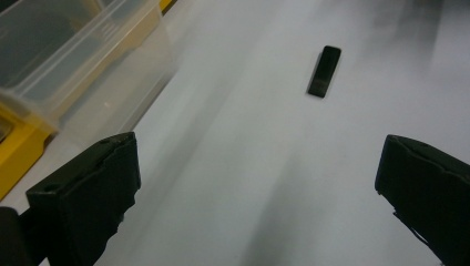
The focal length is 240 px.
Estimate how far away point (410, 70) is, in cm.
23.8
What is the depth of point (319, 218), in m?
0.176
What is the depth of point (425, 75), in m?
0.233
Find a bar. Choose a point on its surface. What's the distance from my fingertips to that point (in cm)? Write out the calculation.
Where the fingertips would meet: pixel (255, 149), depth ≈ 11.4 cm
Bar: pixel (324, 70), depth ≈ 23.2 cm
Forward = object depth - fingertip depth = 23.2 - 11.4 = 11.8 cm
Right of the fingertips ≈ 7.7 cm
Down from the fingertips ≈ -6.8 cm
Distance = sqrt(forward^2 + right^2 + down^2) = sqrt(11.8^2 + 7.7^2 + (-6.8)^2) = 15.6 cm
